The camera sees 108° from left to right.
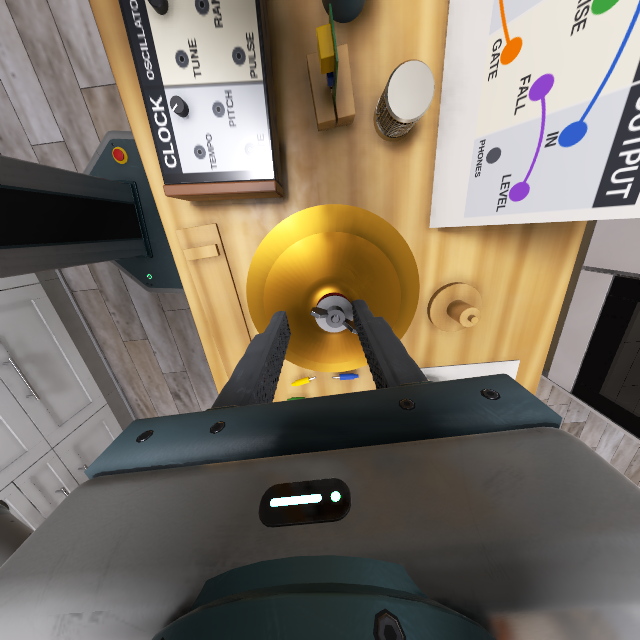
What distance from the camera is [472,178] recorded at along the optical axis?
0.264m

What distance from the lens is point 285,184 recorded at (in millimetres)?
309

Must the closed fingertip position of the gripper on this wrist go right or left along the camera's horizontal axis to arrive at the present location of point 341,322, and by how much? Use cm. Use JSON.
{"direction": "right", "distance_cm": 1.9}

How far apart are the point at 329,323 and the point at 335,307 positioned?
0.016 m

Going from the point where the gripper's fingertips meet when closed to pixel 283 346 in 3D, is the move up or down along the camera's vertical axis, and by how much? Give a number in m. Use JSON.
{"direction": "down", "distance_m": 0.022}

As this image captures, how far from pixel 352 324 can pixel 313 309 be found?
0.039m

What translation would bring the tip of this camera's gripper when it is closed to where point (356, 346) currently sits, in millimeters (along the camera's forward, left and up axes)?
(60, -42, -33)

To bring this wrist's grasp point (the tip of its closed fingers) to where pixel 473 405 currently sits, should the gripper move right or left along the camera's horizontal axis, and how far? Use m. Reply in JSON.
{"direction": "right", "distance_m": 0.043}

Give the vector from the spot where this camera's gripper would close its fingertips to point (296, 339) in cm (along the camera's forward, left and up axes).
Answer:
(5.7, 2.7, -2.4)

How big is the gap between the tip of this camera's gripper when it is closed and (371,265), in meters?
0.079

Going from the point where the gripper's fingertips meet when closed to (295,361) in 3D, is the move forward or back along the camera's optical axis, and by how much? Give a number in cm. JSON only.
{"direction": "forward", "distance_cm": 9.1}

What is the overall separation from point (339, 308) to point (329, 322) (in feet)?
0.053

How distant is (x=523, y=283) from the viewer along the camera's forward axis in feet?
1.174

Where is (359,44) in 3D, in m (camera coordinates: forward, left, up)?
(0.258, -0.044, 0.308)

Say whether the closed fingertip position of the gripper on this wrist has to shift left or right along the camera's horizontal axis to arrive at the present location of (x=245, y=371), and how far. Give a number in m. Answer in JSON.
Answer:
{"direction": "left", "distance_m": 0.039}

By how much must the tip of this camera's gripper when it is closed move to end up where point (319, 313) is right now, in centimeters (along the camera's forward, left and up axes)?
(-0.8, 0.1, 0.4)

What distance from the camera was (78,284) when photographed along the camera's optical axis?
47.07 inches

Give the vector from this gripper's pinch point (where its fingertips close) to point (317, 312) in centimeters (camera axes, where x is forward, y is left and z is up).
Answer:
(-0.8, 0.3, 0.5)

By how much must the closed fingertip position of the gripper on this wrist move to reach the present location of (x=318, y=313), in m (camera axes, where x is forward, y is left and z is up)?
(-0.009, 0.002, 0.004)

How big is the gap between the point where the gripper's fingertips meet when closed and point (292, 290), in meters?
0.053
